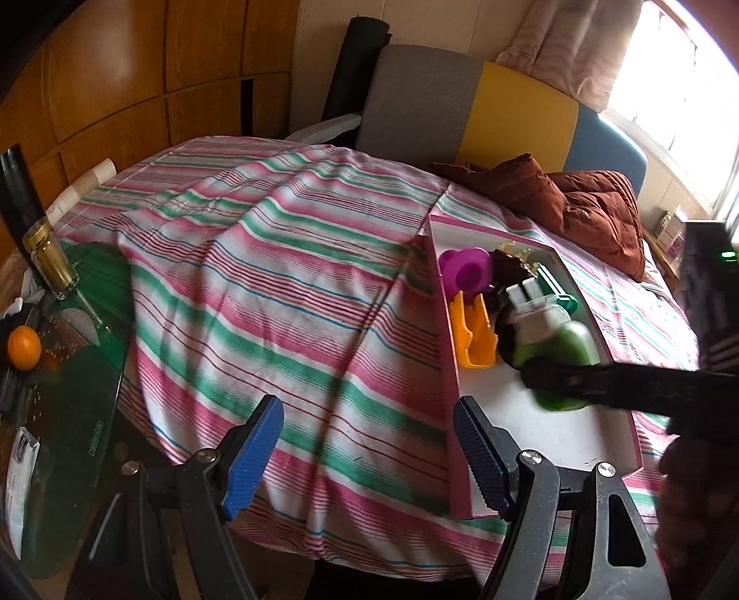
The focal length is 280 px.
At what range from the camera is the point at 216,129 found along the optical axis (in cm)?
77.6

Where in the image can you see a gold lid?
(37, 231)

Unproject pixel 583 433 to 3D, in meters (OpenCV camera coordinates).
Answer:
(0.191, 0.098, 0.185)

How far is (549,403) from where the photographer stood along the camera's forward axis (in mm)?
136

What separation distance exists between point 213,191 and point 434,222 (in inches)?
12.88

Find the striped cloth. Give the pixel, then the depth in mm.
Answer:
(277, 277), 258 mm

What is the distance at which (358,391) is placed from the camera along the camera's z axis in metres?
0.188

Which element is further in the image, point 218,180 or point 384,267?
point 218,180

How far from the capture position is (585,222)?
39.4 centimetres

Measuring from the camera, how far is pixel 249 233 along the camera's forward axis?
0.951 ft

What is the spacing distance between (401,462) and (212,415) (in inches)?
5.11

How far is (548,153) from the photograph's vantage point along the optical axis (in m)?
0.711

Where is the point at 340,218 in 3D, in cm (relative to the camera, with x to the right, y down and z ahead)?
(-3.3, -13.0, 33.5)

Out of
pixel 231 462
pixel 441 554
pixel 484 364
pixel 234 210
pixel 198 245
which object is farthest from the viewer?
pixel 234 210

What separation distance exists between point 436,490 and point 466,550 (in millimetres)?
50

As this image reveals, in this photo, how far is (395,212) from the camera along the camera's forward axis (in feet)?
1.172

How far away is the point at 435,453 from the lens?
0.560 feet

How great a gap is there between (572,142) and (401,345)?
1041mm

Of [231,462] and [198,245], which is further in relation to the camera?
[198,245]
